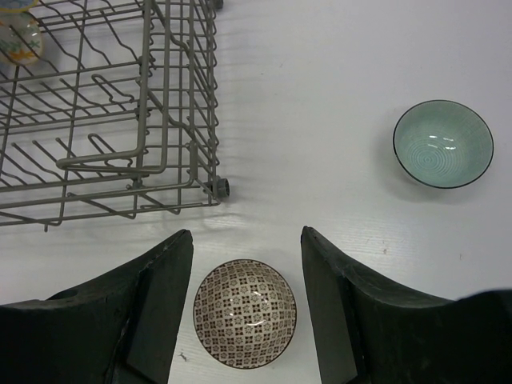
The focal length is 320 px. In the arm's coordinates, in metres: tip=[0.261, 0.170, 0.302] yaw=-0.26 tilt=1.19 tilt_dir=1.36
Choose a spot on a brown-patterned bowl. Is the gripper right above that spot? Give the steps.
Brown-patterned bowl: pixel (244, 304)
Where the gripper would land: (284, 274)
Error right in the picture ≈ -0.051 m
Error up in the picture ≈ -0.036 m
Picture right, in the arm's axes = (cos(yaw), sin(yaw)) = (cos(-0.26), sin(-0.26)) = (0.966, -0.257)
Picture up, in the arm's axes = (-sin(yaw), cos(yaw)) = (0.257, 0.966)
Move = error right × picture right + error up × picture up = -0.051 × (0.966, -0.257) + (-0.036) × (0.257, 0.966) = (-0.059, -0.022) m
Target = tip + move = (0.261, 0.170) + (-0.059, -0.022) = (0.202, 0.148) m
Distance to move = √((-0.059)² + (-0.022)²) = 0.063 m
Lined up (within 0.02 m)? 0.063 ≥ 0.02, so no
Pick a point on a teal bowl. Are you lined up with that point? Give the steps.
Teal bowl: pixel (443, 144)
Where the gripper would land: (284, 274)
Error right in the picture ≈ 0.213 m
Error up in the picture ≈ 0.155 m
Picture right, in the arm's axes = (cos(yaw), sin(yaw)) = (cos(-0.26), sin(-0.26)) = (0.966, -0.257)
Picture up, in the arm's axes = (-sin(yaw), cos(yaw)) = (0.257, 0.966)
Move = error right × picture right + error up × picture up = 0.213 × (0.966, -0.257) + 0.155 × (0.257, 0.966) = (0.246, 0.095) m
Target = tip + move = (0.261, 0.170) + (0.246, 0.095) = (0.507, 0.265) m
Distance to move = √(0.246² + 0.095²) = 0.264 m
Lined up (within 0.02 m)? 0.264 ≥ 0.02, so no
